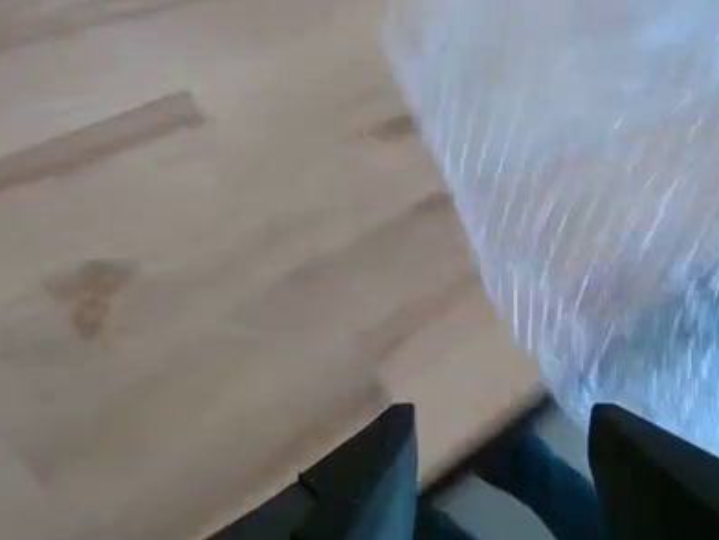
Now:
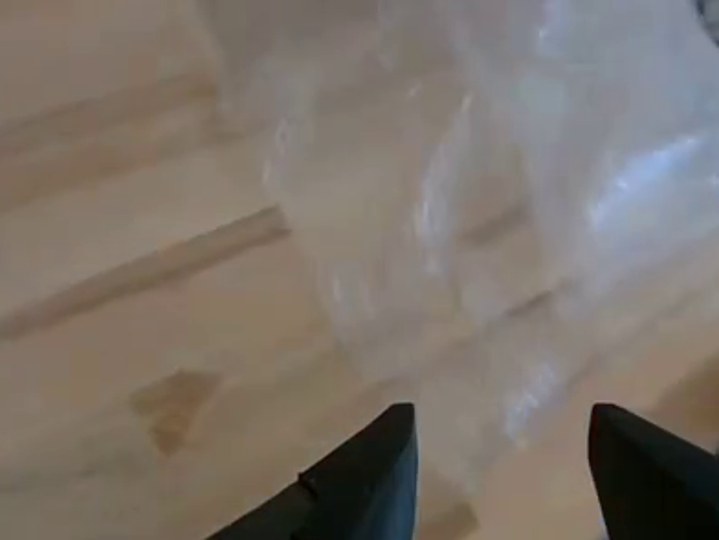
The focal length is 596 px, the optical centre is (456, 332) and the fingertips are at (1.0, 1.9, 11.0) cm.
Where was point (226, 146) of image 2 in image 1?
[123, 24]
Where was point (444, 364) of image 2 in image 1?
[355, 254]
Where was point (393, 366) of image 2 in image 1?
[306, 255]
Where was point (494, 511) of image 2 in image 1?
[404, 385]
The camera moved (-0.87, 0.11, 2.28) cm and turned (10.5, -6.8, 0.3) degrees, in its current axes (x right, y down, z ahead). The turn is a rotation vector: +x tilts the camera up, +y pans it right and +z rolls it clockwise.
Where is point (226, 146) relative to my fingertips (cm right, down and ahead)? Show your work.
In image 1: (123, 24)
Lens distortion: small, but the shift is too small to rely on once the turn is undone
Depth by eye ≈ 23.2 cm
Right of the camera = (x − centre x) × depth / focal length = (226 − 456) × 23.2 / 596 = -9.0 cm
Down from the camera = (y − centre y) × depth / focal length = (146 − 332) × 23.2 / 596 = -7.2 cm
Offset = (right, down, depth) − fingertips = (-9.0, -7.2, 23.2) − (1.0, 1.9, 11.0) = (-10.0, -9.1, 12.2) cm
Is that point where the fingertips would close? no
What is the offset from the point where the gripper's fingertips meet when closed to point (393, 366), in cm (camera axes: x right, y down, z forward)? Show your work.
In image 1: (306, 255)
Lens distortion: small
Corrected for the turn = (306, 255) rotated by (-10.5, 6.8, -0.3) degrees = (380, 366)
Parallax in x = 380 − 393 = -13 px
Pixels from centre = 380 − 456 = -76 px
Depth = (focal length × move right − pixels from centre × move ahead) / parallax = (596 × (-0.87) − (-76) × 2.28) / (-13) = (-518.52 − (-173.28)) / (-13) = -345.24 / (-13) = 26.6 cm
Right of the camera = (x − centre x) × depth / focal length = (393 − 456) × 26.6 / 596 = -2.8 cm
Down from the camera = (y − centre y) × depth / focal length = (366 − 332) × 26.6 / 596 = 1.5 cm
Offset = (right, down, depth) − fingertips = (-2.8, 1.5, 26.6) − (1.0, 1.9, 11.0) = (-3.8, -0.4, 15.6) cm
Is that point where the fingertips would close? no
